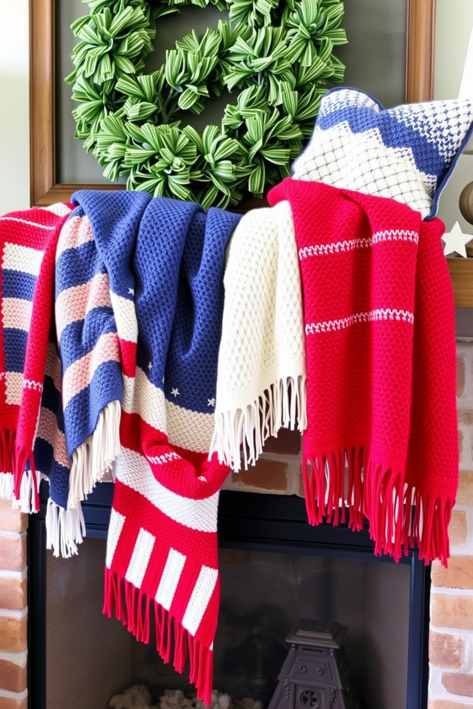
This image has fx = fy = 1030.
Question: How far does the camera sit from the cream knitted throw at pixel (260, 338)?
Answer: About 2.07 m.

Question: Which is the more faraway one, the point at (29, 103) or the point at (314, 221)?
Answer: The point at (29, 103).

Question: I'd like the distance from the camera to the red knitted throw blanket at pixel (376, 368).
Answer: About 2.03 m.

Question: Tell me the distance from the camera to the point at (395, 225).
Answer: About 2.04 m.

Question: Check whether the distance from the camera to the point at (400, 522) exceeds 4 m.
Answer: No.

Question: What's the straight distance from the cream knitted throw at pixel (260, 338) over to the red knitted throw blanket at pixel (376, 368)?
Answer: About 0.24 m.

